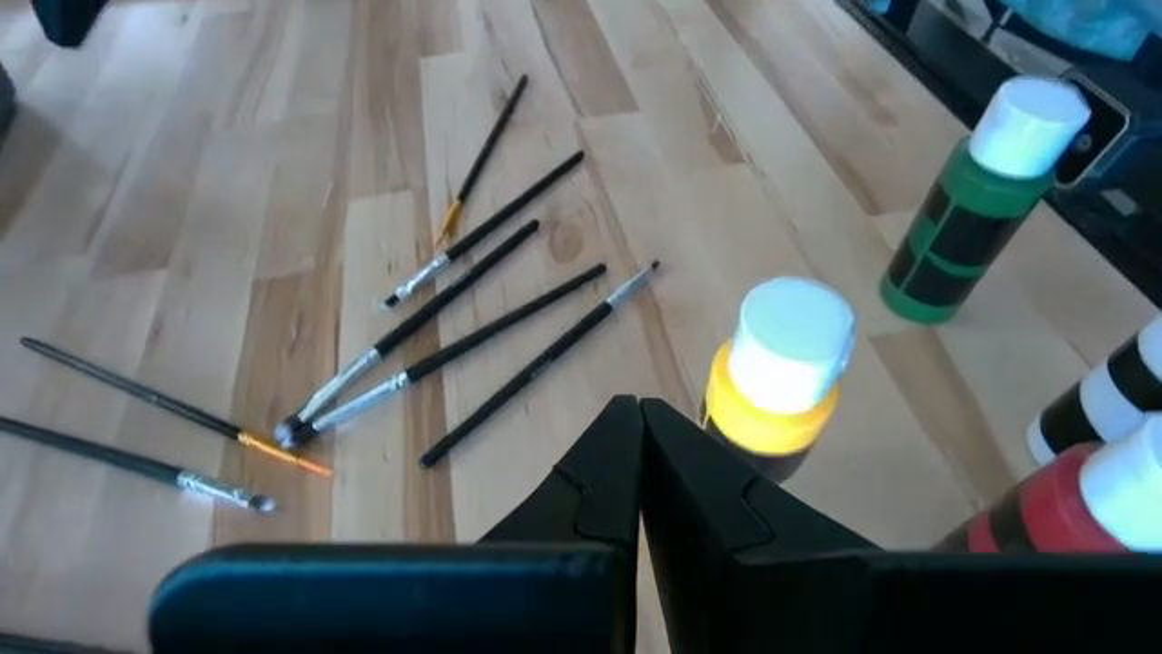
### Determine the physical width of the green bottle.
Approximately 1.3 inches.

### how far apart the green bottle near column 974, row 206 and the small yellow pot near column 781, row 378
Approximately 5.1 inches.

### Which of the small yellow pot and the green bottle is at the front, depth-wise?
The small yellow pot.

